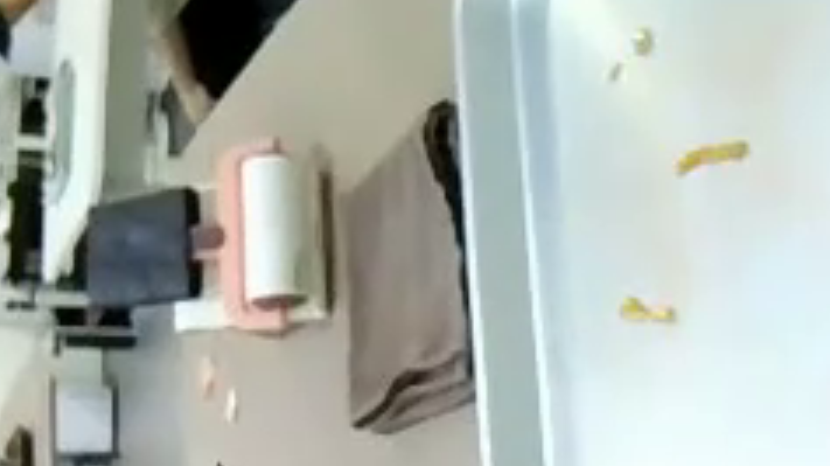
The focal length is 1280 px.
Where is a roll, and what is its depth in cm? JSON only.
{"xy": [267, 180], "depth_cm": 87.9}
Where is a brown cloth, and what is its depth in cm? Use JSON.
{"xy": [400, 215], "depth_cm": 75.8}
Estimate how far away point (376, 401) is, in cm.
74.3
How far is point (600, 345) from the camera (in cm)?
56.1
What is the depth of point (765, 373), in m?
0.461
